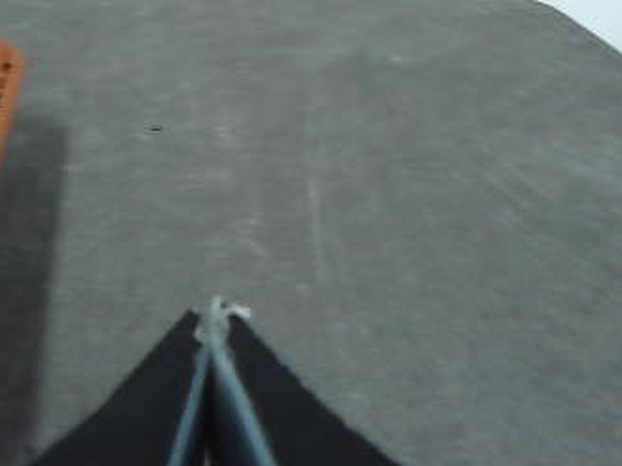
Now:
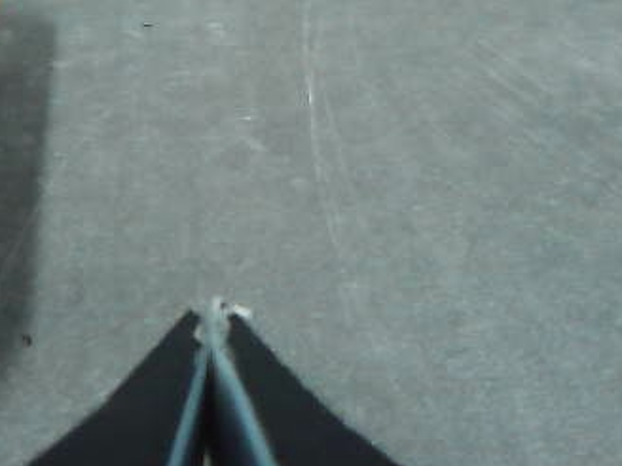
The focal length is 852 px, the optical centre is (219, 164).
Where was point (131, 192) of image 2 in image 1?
[137, 297]
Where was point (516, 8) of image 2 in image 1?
[514, 113]
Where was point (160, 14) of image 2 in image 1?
[168, 117]
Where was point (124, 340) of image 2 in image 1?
hidden
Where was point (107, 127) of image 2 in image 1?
[114, 232]
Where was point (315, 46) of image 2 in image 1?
[318, 150]
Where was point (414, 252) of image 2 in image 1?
[414, 362]
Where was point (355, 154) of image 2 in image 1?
[356, 260]
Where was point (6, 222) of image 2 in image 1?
[14, 328]
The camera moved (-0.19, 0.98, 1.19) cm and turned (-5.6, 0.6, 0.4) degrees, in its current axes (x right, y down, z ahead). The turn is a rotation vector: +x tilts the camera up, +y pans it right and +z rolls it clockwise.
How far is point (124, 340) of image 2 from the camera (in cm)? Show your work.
In image 1: hidden, so can't triangulate
Depth ≈ 28.7 cm
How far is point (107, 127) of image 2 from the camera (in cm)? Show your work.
In image 1: (114, 232)
Lens distortion: small
With the camera's turn undone = (114, 232) rotated by (5.6, -0.6, -0.4) degrees = (105, 149)
Shift in y = 149 - 127 = 22 px
Pixels from centre = 149 - 164 = -15 px
Depth = (focal length * move down - pixels from centre * move ahead) / shift = (852 * 0.98 - (-15) * 1.19) / 22 = (834.96 - (-17.85)) / 22 = 852.81 / 22 = 38.8 cm
